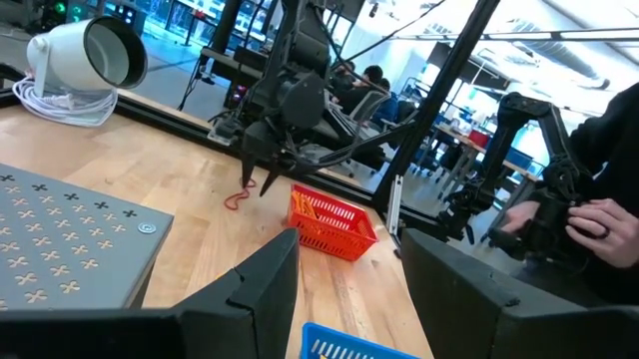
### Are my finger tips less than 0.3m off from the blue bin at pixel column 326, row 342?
yep

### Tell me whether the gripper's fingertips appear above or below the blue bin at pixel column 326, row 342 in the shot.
above

